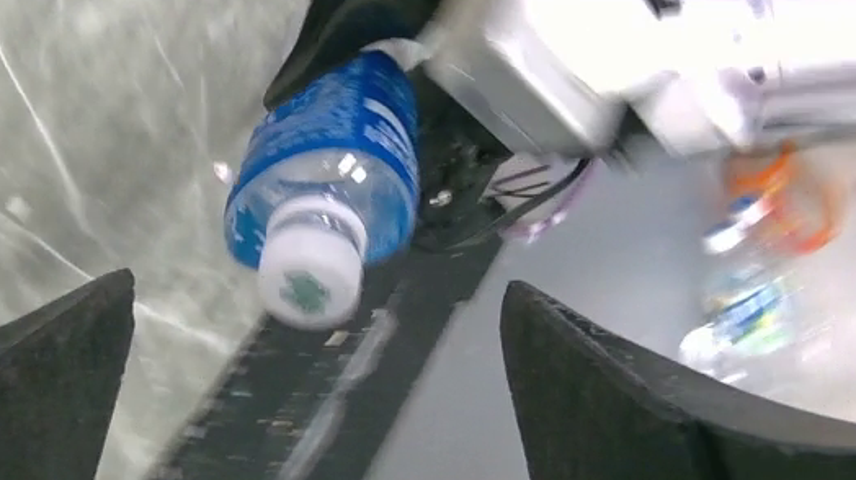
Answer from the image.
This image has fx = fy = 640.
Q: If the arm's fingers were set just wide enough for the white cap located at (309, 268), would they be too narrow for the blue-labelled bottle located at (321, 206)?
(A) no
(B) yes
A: (B) yes
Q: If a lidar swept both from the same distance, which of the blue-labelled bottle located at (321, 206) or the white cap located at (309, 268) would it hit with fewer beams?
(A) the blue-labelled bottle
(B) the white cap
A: (B) the white cap
